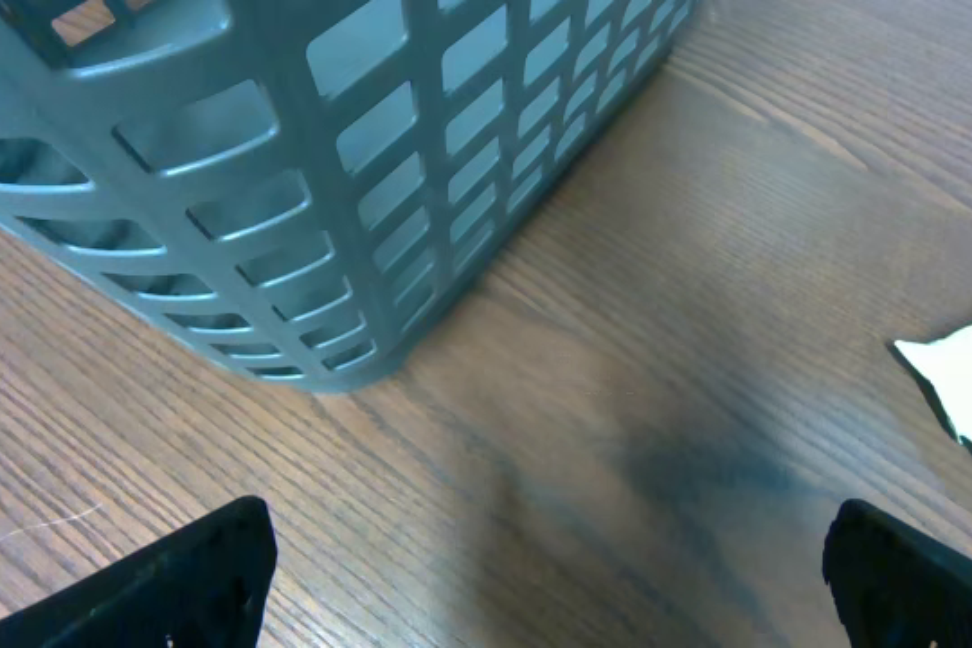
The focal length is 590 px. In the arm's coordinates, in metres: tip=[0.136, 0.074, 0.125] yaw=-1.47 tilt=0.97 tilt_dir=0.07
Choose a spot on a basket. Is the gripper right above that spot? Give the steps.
Basket: pixel (276, 161)
Going straight down, the gripper lands at: (523, 600)
Error right in the image ≈ -0.054 m
Error up in the image ≈ 0.066 m
Image right, in the arm's axes = (cos(yaw), sin(yaw)) = (cos(-1.47), sin(-1.47)) = (0.101, -0.995)
Image up, in the arm's axes = (-sin(yaw), cos(yaw)) = (0.995, 0.101)
Move = error right × image right + error up × image up = -0.054 × (0.101, -0.995) + 0.066 × (0.995, 0.101) = (0.060, 0.060) m
Goal = tip + move = (0.136, 0.074) + (0.060, 0.060) = (0.196, 0.134) m
Length of the move = √(0.060² + 0.060²) = 0.085 m
Lined up (within 0.02 m)? 0.085 ≥ 0.02, so no
